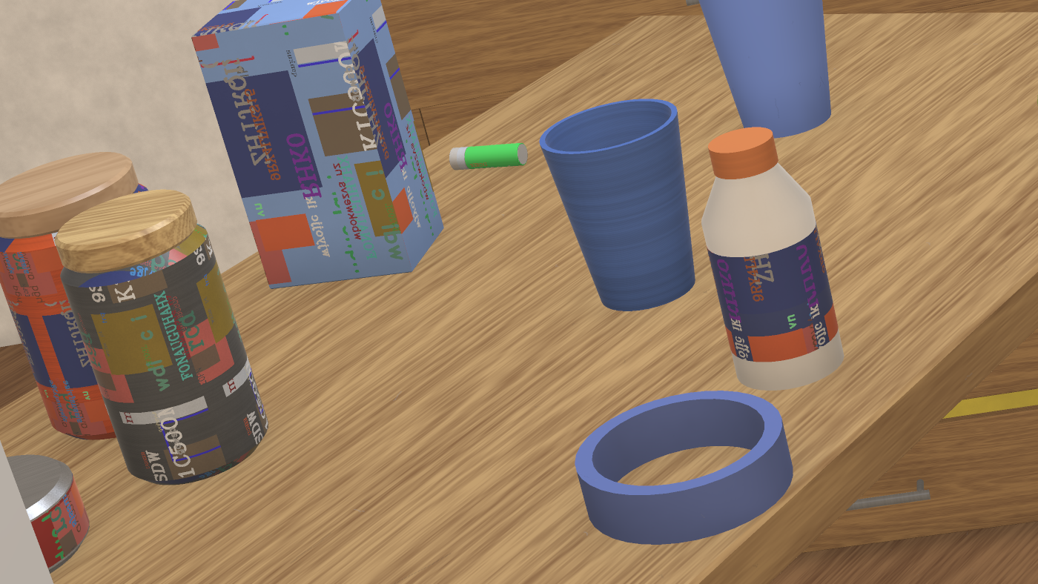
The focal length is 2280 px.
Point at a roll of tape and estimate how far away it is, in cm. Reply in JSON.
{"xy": [692, 499], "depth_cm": 94.2}
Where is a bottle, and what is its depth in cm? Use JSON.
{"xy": [768, 267], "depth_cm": 103.3}
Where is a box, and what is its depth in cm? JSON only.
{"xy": [319, 138], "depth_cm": 129.1}
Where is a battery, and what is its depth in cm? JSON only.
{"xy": [488, 156], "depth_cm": 143.8}
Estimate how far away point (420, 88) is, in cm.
241.2
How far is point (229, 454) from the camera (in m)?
1.119
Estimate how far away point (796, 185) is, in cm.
104.2
